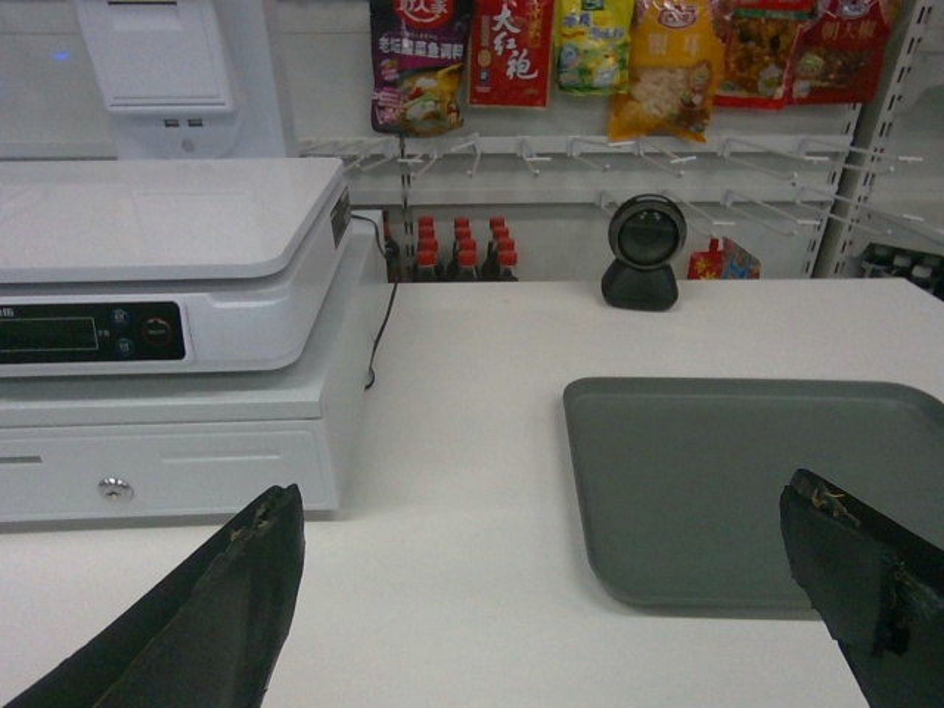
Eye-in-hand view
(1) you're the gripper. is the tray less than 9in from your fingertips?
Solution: no
